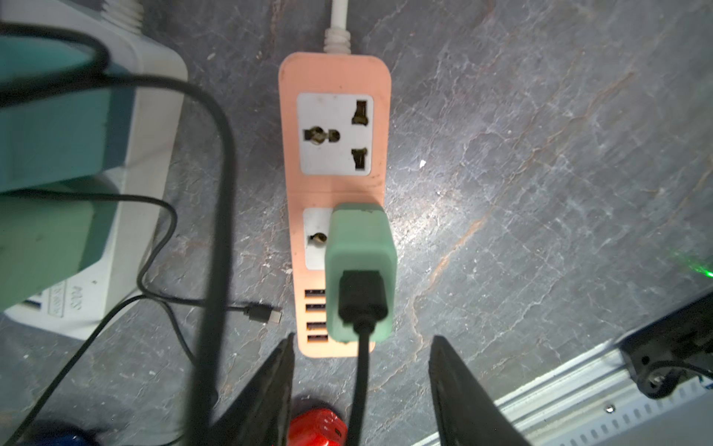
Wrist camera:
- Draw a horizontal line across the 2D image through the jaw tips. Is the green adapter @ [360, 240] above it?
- Yes
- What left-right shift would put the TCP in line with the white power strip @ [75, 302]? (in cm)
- Left by 15.5 cm
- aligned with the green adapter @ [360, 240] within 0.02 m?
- No
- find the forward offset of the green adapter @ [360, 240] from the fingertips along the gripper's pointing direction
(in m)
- 0.020 m
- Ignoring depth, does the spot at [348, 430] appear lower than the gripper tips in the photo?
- Yes
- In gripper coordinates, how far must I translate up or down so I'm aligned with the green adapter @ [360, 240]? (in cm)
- Up by 3.7 cm
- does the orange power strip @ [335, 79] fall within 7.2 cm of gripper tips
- No
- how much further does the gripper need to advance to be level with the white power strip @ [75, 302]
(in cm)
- 3.9 cm
